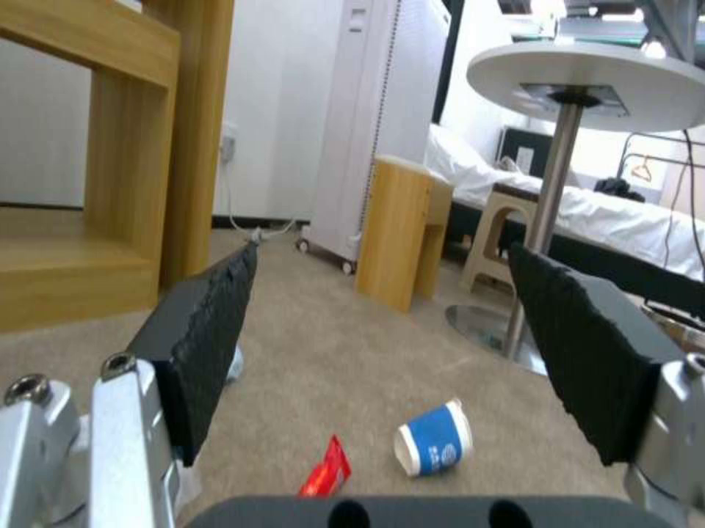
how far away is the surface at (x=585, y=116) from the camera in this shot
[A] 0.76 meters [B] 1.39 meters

B

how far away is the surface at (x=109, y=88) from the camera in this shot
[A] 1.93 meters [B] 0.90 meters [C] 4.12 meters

B

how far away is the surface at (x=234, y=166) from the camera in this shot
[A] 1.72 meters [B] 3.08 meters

A

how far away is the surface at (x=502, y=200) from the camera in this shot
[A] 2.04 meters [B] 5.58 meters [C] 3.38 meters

A

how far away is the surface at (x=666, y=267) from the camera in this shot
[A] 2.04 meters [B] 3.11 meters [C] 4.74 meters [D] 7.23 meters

A

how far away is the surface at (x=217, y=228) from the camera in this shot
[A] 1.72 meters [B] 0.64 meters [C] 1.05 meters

A

